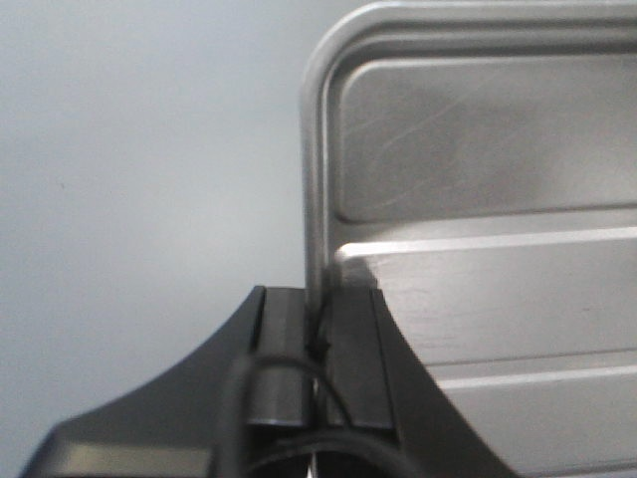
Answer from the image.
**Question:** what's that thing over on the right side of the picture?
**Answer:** it looks like a shiny grey tray with a rounded rim and sunken sections.

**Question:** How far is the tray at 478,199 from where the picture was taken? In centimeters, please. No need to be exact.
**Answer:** 14

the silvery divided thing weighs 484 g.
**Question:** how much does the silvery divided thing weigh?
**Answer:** 484 g

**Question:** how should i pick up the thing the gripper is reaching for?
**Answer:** grip it by the rim and keep it level

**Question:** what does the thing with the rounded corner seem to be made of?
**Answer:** metal, by the look of it

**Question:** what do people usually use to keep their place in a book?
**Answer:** a bookmark

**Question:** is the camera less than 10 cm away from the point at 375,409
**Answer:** yep

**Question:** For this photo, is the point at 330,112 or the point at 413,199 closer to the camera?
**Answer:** point at 330,112

